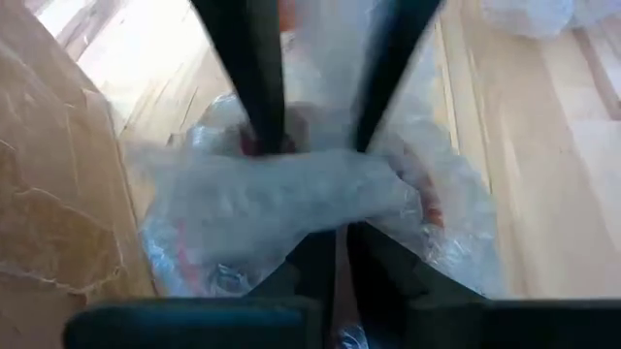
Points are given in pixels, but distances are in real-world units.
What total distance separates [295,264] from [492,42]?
13.05 inches

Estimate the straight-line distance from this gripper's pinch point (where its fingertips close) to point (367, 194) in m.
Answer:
0.02

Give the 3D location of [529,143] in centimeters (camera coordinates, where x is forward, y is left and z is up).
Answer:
(24.2, -16.8, 2.6)

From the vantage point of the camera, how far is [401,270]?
0.223 feet

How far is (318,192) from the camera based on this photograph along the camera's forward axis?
0.10 m

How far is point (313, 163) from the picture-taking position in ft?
0.34

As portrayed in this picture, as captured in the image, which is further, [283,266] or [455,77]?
[455,77]

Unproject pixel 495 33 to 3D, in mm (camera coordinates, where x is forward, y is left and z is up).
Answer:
(311, -182, 144)

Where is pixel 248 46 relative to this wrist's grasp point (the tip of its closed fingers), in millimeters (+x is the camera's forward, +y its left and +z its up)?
(-28, 27, 53)

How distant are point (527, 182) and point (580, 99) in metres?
0.11

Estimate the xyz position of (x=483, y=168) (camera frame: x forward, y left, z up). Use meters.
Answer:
(0.234, -0.128, 0.007)

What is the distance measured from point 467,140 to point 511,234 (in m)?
0.08

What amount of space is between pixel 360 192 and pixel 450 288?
0.153 ft

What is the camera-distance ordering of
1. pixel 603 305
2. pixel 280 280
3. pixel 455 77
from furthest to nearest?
pixel 455 77
pixel 280 280
pixel 603 305

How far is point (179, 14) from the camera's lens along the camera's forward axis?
0.35 m

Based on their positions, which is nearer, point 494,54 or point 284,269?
point 284,269

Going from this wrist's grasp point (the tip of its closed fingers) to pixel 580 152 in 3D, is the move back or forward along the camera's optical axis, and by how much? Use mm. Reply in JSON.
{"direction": "forward", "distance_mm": 126}

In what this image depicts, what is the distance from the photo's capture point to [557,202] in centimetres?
21.7

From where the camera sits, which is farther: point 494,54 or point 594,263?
point 494,54

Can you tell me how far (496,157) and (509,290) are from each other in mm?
98

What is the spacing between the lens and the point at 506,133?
0.815 feet

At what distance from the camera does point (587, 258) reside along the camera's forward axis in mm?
197

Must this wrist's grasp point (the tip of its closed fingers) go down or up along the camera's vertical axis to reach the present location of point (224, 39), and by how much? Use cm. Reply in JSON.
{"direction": "up", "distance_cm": 5.5}

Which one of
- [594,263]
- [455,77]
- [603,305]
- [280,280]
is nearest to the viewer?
[603,305]

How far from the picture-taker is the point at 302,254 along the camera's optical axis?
7.6 cm

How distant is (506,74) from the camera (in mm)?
281
